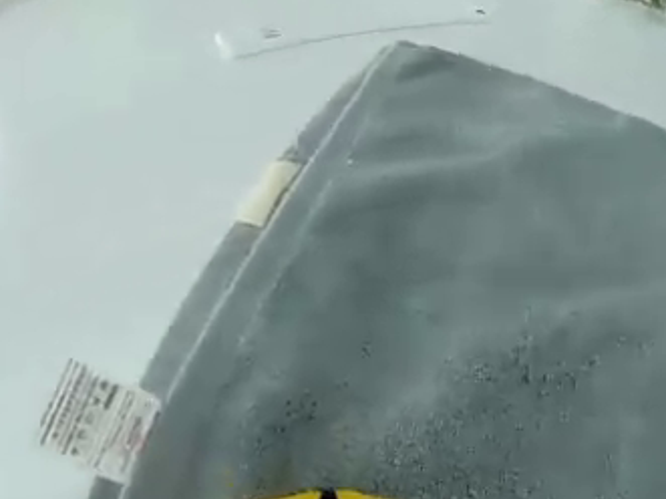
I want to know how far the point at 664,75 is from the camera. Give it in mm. It's 318 mm away.
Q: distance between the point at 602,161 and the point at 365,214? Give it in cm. My estimate is 14.3 cm.
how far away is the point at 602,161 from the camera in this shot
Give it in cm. Roughly 20.1 cm from the viewpoint.
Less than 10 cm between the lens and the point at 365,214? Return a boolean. false
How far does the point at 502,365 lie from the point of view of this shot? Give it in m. Around 0.130 m.
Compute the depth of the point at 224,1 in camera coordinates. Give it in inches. Close to 14.7 in.
